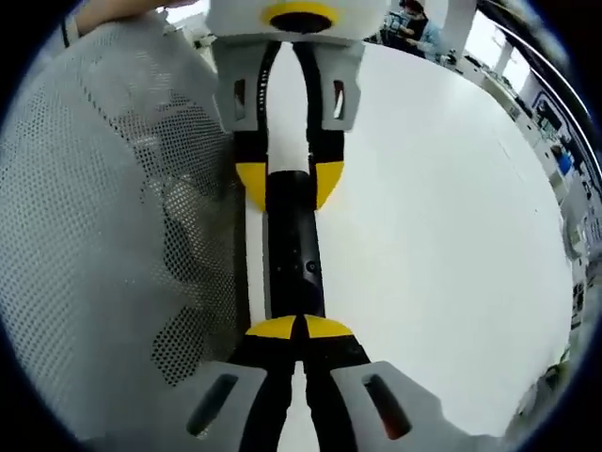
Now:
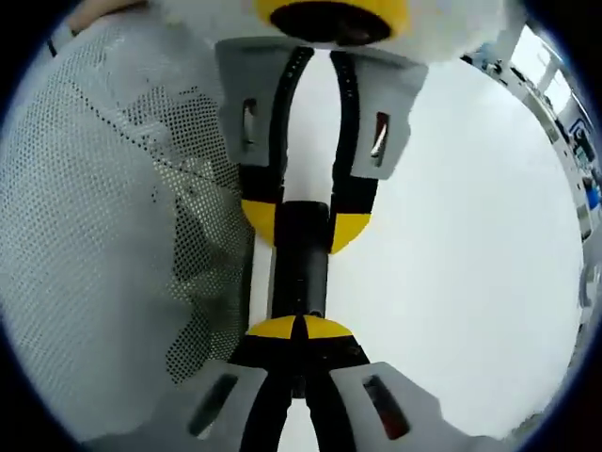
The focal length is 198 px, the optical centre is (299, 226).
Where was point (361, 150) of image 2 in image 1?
[327, 110]
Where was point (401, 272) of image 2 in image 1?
[382, 226]
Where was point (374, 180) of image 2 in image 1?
[341, 131]
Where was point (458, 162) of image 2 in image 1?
[417, 137]
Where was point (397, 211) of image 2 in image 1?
[368, 177]
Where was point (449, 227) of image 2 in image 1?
[417, 187]
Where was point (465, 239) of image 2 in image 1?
[435, 196]
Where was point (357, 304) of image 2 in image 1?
[349, 258]
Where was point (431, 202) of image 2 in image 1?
[397, 169]
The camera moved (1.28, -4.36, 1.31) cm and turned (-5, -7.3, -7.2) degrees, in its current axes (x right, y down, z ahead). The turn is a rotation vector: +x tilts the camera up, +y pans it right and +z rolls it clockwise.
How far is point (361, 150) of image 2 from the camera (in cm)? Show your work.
In image 1: (327, 110)
Lens distortion: too large to triangulate
Estimated depth ≈ 8.5 cm
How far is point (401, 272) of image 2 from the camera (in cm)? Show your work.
In image 1: (382, 226)
Lens distortion: too large to triangulate
Estimated depth ≈ 15.1 cm
